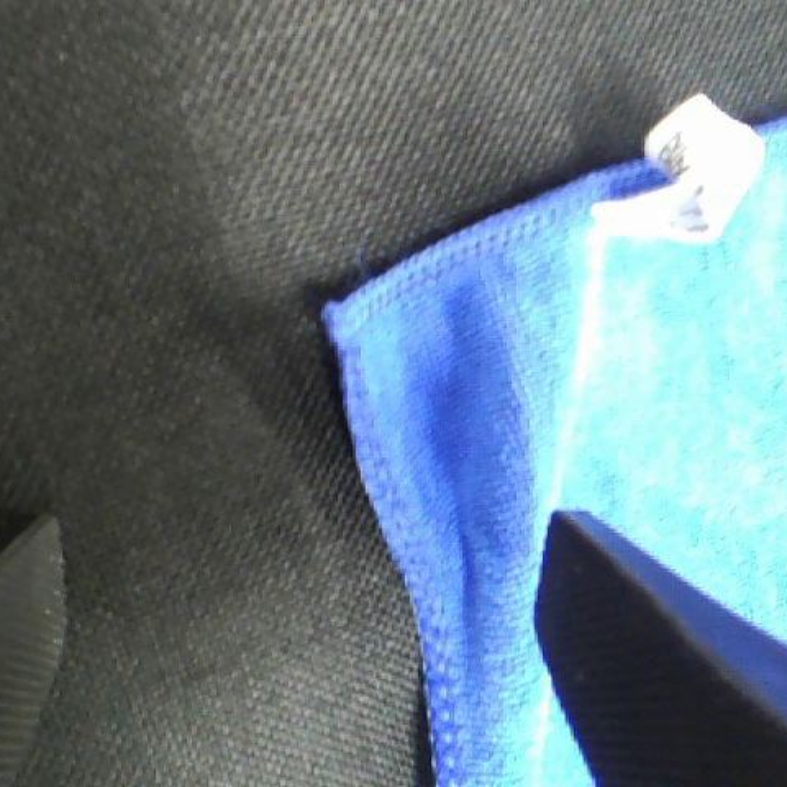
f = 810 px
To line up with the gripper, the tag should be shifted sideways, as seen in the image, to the left.
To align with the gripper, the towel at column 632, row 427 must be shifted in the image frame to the left.
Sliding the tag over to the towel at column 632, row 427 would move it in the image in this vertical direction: down.
